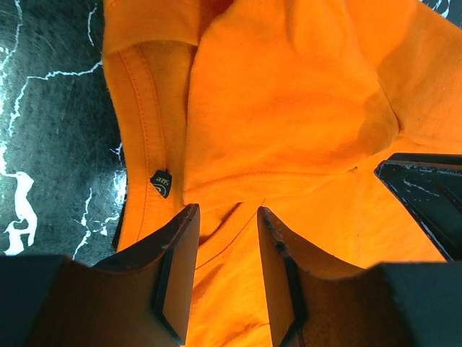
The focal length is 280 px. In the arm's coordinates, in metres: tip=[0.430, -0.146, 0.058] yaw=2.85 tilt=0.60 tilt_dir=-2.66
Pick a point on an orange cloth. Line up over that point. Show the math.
Orange cloth: at (273, 104)
Going straight down, the gripper lands at: (207, 188)
Gap right in the image ≈ 0.047 m
Gap up in the image ≈ 0.046 m
Image right, in the arm's axes = (cos(yaw), sin(yaw)) = (cos(2.85), sin(2.85)) = (-0.958, 0.287)
Image up, in the arm's axes = (-sin(yaw), cos(yaw)) = (-0.287, -0.958)
Move = gap right × image right + gap up × image up = 0.047 × (-0.958, 0.287) + 0.046 × (-0.287, -0.958) = (-0.058, -0.031) m
Target = tip + move = (0.430, -0.146) + (-0.058, -0.031) = (0.372, -0.177) m
Length of the move = √((-0.058)² + (-0.031)²) = 0.066 m
Lined up to begin with (within 0.02 m)? 0.066 ≥ 0.02, so no
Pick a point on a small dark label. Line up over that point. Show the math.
Small dark label: at (161, 181)
Going straight down, the gripper lands at: (207, 188)
Gap right in the image ≈ -0.026 m
Gap up in the image ≈ 0.007 m
Image right, in the arm's axes = (cos(yaw), sin(yaw)) = (cos(2.85), sin(2.85)) = (-0.958, 0.287)
Image up, in the arm's axes = (-sin(yaw), cos(yaw)) = (-0.287, -0.958)
Move = gap right × image right + gap up × image up = -0.026 × (-0.958, 0.287) + 0.007 × (-0.287, -0.958) = (0.023, -0.014) m
Target = tip + move = (0.430, -0.146) + (0.023, -0.014) = (0.453, -0.160) m
Length of the move = √(0.023² + (-0.014)²) = 0.027 m
Lined up to begin with (within 0.02 m)? 0.027 ≥ 0.02, so no
